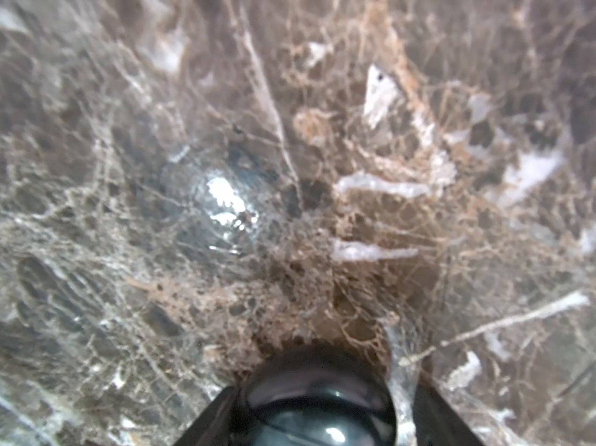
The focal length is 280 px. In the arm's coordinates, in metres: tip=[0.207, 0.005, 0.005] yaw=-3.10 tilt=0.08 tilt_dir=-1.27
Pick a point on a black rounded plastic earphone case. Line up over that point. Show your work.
Black rounded plastic earphone case: at (305, 419)
Spot straight below the gripper: (328, 401)
Offset right in the picture ≈ -0.006 m
Offset up in the picture ≈ 0.013 m (as if seen from straight overhead; perspective puts the point's pixel below the landing spot)
Picture right, in the arm's axes = (cos(yaw), sin(yaw)) = (cos(-3.10), sin(-3.10)) = (-0.999, -0.042)
Picture up, in the arm's axes = (-sin(yaw), cos(yaw)) = (0.042, -0.999)
Move = offset right * picture right + offset up * picture up = -0.006 * (-0.999, -0.042) + 0.013 * (0.042, -0.999) = (0.007, -0.013) m
Target = tip + move = (0.207, 0.005) + (0.007, -0.013) = (0.214, -0.008) m
Distance to move = sqrt(0.007^2 + (-0.013)^2) = 0.015 m
Lined up already (within 0.02 m)? 0.015 < 0.02, so yes
